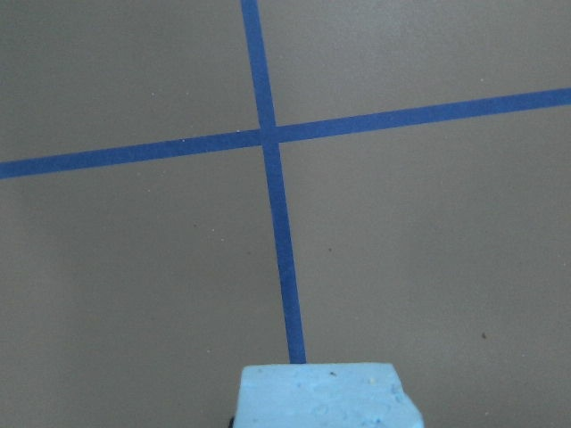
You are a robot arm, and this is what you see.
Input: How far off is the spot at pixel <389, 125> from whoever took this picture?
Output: approx. 24.9 cm
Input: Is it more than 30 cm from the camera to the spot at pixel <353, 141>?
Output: no
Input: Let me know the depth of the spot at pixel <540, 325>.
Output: approx. 25.0 cm
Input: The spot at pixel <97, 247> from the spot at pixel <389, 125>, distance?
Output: approx. 19.3 cm
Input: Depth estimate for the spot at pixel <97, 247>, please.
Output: approx. 25.2 cm
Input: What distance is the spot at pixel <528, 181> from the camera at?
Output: approx. 24.9 cm
